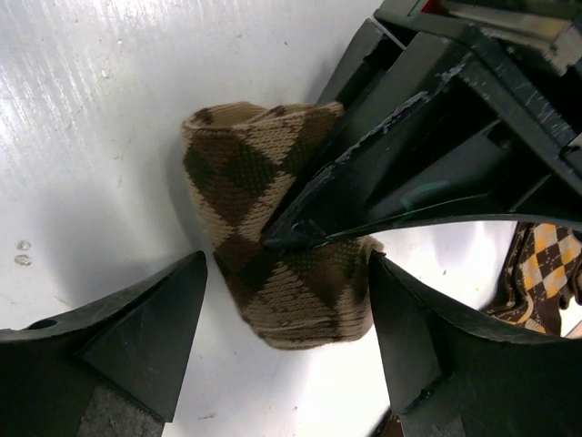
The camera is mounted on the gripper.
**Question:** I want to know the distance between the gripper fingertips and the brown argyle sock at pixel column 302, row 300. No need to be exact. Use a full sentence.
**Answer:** The distance from the fingertips to the brown argyle sock at pixel column 302, row 300 is 1 inch.

